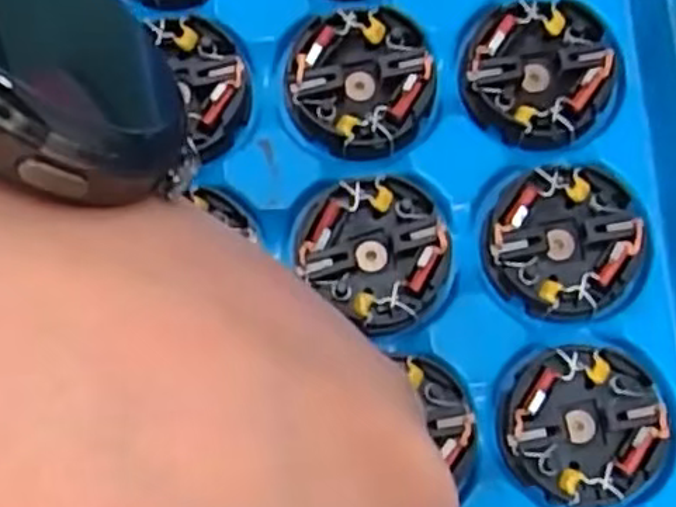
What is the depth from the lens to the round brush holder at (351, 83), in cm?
17.7
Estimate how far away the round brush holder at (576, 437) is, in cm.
16.4
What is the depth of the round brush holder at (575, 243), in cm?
17.1
